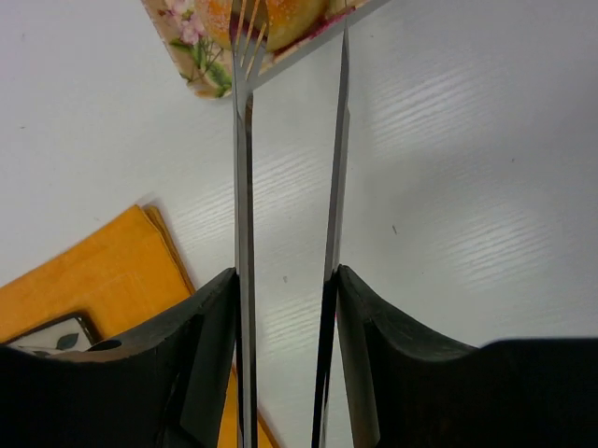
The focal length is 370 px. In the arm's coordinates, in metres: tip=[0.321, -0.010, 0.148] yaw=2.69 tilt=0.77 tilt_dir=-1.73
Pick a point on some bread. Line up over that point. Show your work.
Bread: pixel (291, 16)
Spot straight below the gripper: (341, 228)
Offset right in the image ≈ -0.023 m
Offset up in the image ≈ 0.133 m
Image right, in the arm's axes = (cos(yaw), sin(yaw)) = (cos(2.69), sin(2.69)) = (-0.900, 0.436)
Image up, in the arm's axes = (-sin(yaw), cos(yaw)) = (-0.436, -0.900)
Move = offset right * image right + offset up * image up = -0.023 * (-0.900, 0.436) + 0.133 * (-0.436, -0.900) = (-0.037, -0.130) m
Target = tip + move = (0.321, -0.010) + (-0.037, -0.130) = (0.284, -0.140) m
Distance to move = sqrt((-0.037)^2 + (-0.130)^2) = 0.135 m
Lined up to begin with (within 0.02 m)? 0.135 >= 0.02, so no
